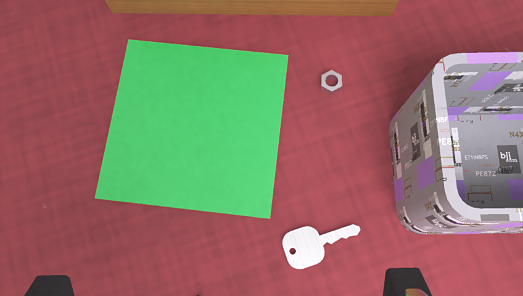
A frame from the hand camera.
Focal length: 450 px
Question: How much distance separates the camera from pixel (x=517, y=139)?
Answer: 281 millimetres.

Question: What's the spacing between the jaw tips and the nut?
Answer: 203 millimetres.

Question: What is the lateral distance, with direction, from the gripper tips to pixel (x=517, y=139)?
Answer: Right: 168 millimetres.

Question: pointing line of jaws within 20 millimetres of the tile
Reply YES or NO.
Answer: NO.

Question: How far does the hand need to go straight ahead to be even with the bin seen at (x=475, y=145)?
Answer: 164 millimetres.

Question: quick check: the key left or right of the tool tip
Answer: Right.

